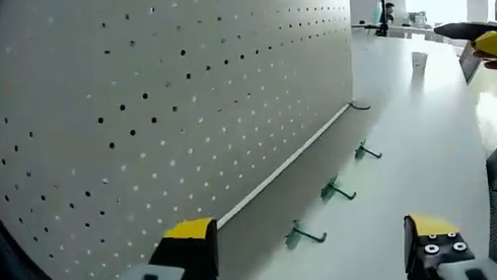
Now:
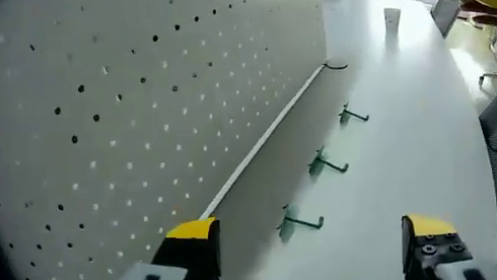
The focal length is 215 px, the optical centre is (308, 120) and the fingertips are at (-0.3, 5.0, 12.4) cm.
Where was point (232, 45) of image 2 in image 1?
[258, 85]
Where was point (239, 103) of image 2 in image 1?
[257, 139]
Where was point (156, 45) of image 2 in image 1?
[189, 81]
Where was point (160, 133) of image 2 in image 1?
[184, 154]
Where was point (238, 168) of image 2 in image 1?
[250, 194]
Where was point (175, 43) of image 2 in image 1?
[206, 81]
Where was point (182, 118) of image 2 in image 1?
[204, 145]
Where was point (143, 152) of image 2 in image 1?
[167, 167]
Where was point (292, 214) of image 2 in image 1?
[301, 227]
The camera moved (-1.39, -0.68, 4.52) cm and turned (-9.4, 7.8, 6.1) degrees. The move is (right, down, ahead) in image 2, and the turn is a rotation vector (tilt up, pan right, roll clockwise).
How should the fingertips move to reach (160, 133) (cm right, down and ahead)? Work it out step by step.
In image 1: (184, 154)
Lens distortion: too large to triangulate
Depth ≈ 16.2 cm
Right of the camera ≈ -13.5 cm
Down from the camera ≈ 1.2 cm
Offset = (right, down, depth) - fingertips = (-13.5, 1.2, 16.2) - (-0.3, 5.0, 12.4) = (-13.2, -3.8, 3.8) cm
If I closed now, would that point be between the fingertips? no
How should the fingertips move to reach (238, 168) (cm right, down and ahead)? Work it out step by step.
In image 1: (250, 194)
Lens distortion: too large to triangulate
Depth ≈ 28.1 cm
Right of the camera ≈ -9.7 cm
Down from the camera ≈ 6.8 cm
Offset = (right, down, depth) - fingertips = (-9.7, 6.8, 28.1) - (-0.3, 5.0, 12.4) = (-9.4, 1.8, 15.7) cm
If I closed now, would that point be between the fingertips? no
